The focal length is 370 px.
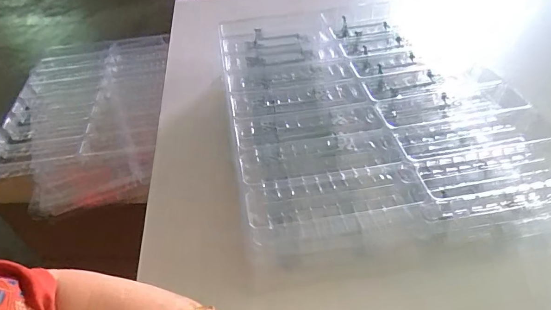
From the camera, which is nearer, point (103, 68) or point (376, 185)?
point (376, 185)

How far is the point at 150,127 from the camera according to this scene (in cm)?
67.9

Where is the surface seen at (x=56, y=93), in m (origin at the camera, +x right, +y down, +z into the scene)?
(-0.478, -0.135, 0.800)

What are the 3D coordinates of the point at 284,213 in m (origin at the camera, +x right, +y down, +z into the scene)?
(0.008, 0.058, 0.367)

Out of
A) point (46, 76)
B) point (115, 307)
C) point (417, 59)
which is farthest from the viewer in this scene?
point (46, 76)

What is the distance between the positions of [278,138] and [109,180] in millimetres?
401

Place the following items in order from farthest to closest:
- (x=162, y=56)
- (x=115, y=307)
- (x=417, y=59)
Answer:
(x=162, y=56) > (x=417, y=59) > (x=115, y=307)

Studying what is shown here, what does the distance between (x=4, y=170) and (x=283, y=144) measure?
51.9 centimetres

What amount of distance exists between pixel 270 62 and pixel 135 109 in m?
0.327

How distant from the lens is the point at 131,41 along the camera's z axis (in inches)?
37.11

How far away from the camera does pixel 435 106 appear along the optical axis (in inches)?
18.43

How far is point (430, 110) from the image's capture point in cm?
46.9

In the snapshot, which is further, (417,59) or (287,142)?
(417,59)

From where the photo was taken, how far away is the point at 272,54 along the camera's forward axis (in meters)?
0.589

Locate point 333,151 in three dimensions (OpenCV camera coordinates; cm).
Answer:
(6.6, -0.4, 42.6)

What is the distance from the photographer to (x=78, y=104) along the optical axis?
76.4cm

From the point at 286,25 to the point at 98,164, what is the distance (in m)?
0.413

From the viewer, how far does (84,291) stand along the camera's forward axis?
312 millimetres

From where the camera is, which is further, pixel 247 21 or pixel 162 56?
pixel 162 56

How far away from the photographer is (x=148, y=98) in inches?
30.03

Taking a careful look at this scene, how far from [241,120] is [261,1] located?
581 mm

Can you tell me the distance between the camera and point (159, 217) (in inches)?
19.48

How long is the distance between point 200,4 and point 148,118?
36.8 centimetres
